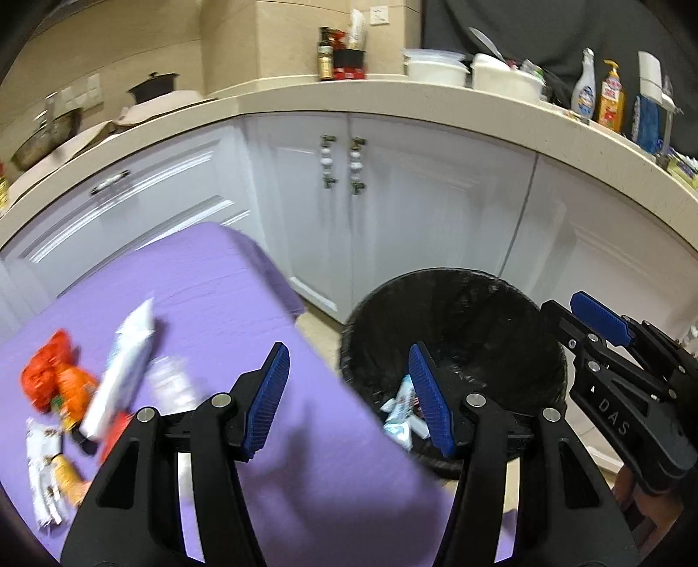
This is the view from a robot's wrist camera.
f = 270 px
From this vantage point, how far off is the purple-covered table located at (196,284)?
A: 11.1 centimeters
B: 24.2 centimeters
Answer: B: 24.2 centimeters
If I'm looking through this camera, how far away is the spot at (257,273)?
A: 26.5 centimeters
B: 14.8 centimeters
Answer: A: 26.5 centimeters
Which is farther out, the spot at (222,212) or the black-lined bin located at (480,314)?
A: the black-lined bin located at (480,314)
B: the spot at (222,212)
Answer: B: the spot at (222,212)
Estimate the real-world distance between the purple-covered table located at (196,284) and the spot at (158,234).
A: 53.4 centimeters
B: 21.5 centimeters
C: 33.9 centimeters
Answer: A: 53.4 centimeters
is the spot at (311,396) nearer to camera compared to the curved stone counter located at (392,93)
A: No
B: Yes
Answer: B: Yes
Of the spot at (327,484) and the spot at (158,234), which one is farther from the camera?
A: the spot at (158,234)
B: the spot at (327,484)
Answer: A: the spot at (158,234)
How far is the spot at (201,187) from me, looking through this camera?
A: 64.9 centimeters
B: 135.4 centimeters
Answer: A: 64.9 centimeters
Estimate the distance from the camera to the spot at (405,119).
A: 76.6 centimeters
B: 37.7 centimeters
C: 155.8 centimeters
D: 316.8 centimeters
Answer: B: 37.7 centimeters
